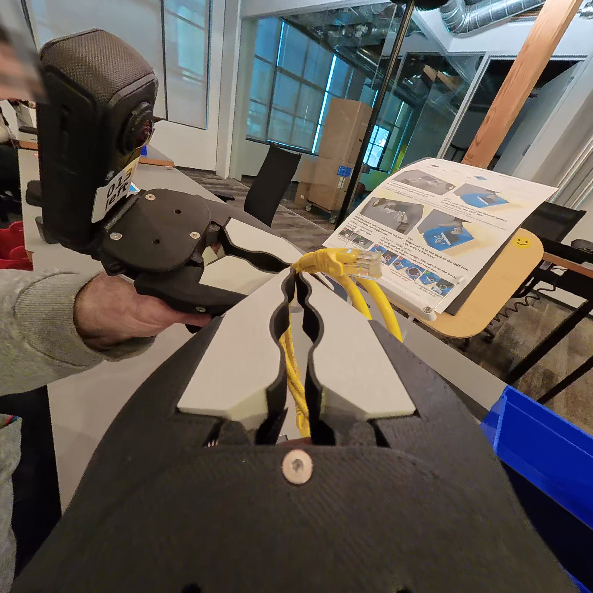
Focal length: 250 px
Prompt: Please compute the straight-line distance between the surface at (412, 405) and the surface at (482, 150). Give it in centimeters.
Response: about 295.3 cm

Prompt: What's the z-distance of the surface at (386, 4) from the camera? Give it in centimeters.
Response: about 323.4 cm

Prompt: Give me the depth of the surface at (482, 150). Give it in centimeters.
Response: about 217.8 cm

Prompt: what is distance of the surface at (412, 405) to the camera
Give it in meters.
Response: about 0.066 m

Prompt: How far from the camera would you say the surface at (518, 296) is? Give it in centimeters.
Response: about 172.7 cm

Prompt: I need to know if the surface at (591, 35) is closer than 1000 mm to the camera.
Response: no

